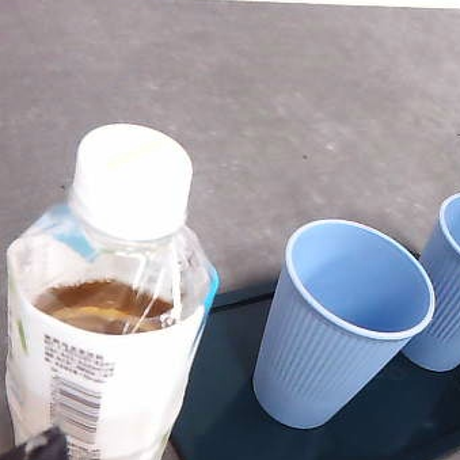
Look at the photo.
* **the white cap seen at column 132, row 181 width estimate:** 0.029 metres
